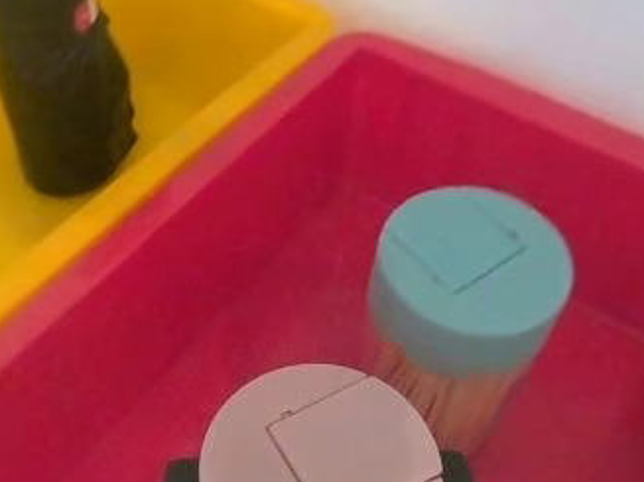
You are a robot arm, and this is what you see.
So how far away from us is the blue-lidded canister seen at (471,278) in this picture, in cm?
About 19.5 centimeters from the camera.

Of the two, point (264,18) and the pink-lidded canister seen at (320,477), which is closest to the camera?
Should be the pink-lidded canister seen at (320,477).

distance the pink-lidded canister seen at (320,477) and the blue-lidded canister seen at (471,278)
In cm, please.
The distance is about 6.7 centimeters.

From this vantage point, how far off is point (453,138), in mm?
Somewhere near 282 millimeters.

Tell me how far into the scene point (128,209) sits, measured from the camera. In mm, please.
Looks like 221 millimeters.

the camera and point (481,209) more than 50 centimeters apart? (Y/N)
N

